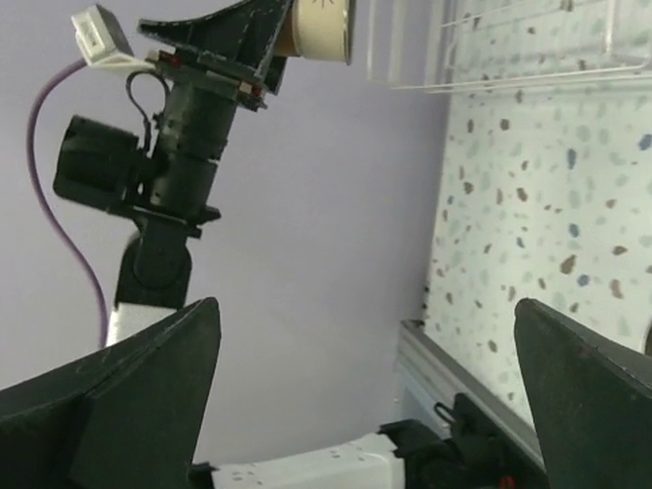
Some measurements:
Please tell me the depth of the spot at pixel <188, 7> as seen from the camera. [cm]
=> 66.7cm
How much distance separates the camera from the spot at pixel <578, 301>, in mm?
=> 513mm
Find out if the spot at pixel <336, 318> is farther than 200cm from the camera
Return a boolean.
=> false
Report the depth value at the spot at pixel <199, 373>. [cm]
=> 13.3cm
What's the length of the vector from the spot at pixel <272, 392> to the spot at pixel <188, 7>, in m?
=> 0.564m
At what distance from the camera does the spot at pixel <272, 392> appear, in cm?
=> 85.2cm
